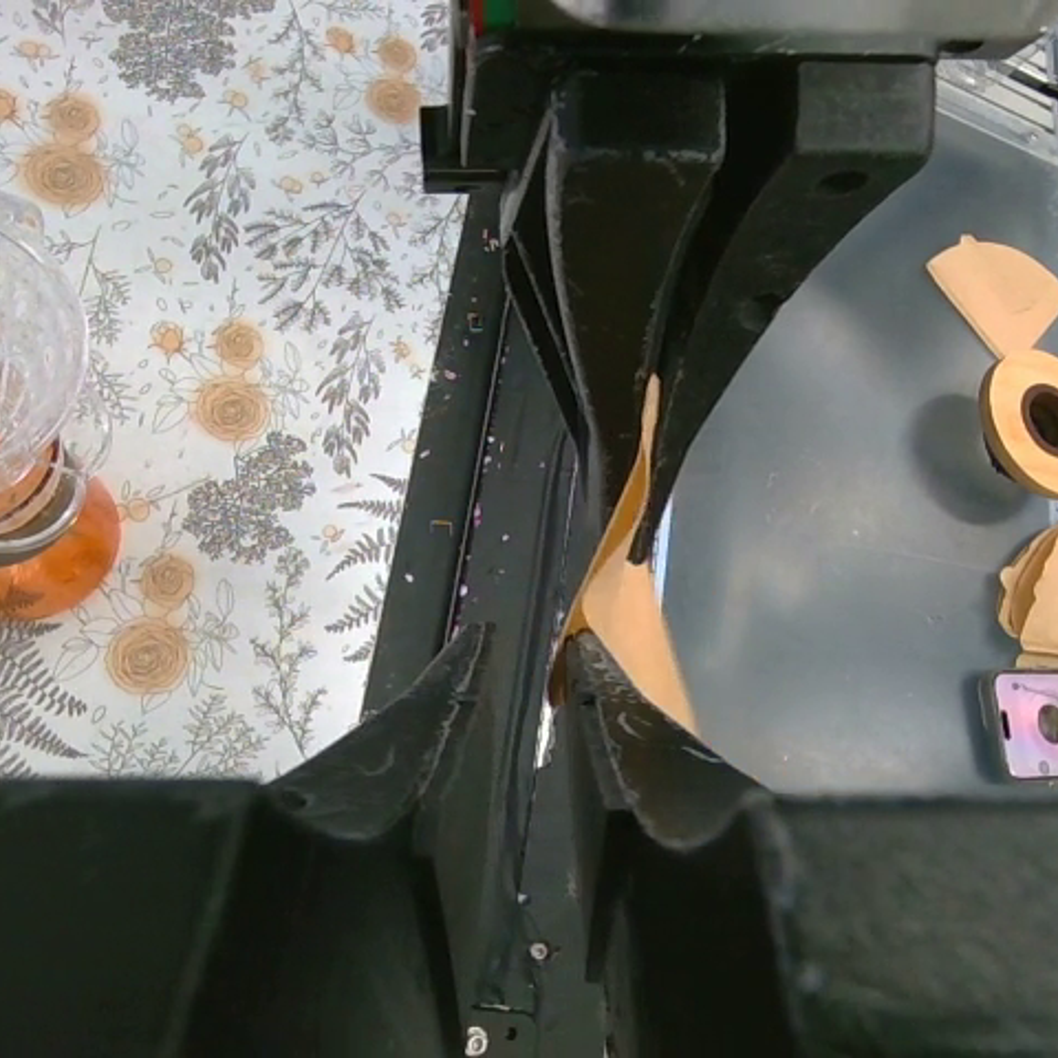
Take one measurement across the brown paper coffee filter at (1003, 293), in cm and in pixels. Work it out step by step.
Actual size ≈ 10.8 cm
Edges: (957, 247), (1044, 334)
Size in pixels = sqrt((1044 - 957)^2 + (334 - 247)^2) = 123 px
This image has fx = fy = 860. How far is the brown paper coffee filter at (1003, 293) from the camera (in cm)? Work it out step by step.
Distance = focal length * actual size / size in pixels = 860 * 10.8 / 123 = 75.5 cm
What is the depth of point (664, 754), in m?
0.090
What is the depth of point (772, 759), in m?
0.543
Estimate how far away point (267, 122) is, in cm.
55.5
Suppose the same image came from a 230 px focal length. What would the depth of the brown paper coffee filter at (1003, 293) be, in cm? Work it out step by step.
Distance = focal length * actual size / size in pixels = 230 * 10.8 / 123 = 20.2 cm
